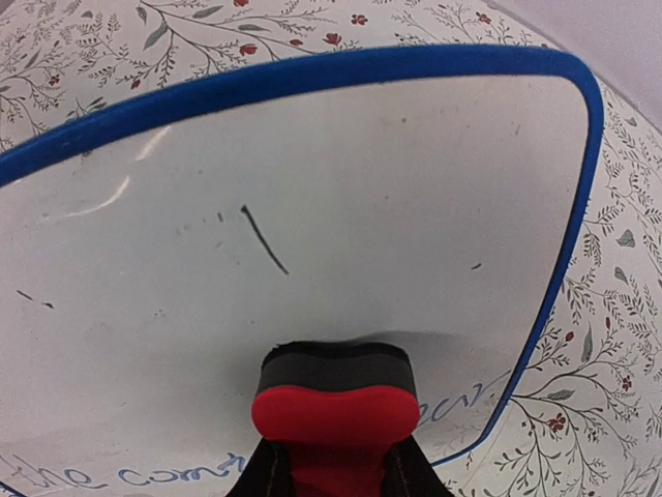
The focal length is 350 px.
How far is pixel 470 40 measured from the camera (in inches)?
11.45

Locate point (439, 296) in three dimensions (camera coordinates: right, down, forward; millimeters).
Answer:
(26, 12, 84)

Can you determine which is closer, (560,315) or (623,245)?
(560,315)

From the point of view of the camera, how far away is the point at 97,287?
6.2 centimetres

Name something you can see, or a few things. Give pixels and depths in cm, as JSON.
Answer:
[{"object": "red eraser", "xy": [333, 408], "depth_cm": 6.9}]

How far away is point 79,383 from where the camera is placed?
7.5cm

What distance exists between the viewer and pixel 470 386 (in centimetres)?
11.5

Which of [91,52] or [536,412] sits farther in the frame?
[91,52]

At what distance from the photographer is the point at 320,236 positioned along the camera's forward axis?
2.64 inches

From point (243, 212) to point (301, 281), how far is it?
0.019m

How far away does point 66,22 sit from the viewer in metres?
0.264

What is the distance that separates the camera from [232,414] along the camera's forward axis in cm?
9.5

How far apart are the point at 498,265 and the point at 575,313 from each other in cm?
21.8

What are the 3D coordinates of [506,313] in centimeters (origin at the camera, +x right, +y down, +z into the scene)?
(5.1, 2.0, 9.5)

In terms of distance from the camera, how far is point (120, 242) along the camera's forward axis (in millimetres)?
58

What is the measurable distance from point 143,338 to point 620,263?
35.3 cm

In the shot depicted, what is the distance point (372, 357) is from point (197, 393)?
4.9 cm

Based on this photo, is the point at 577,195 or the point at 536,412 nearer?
the point at 577,195
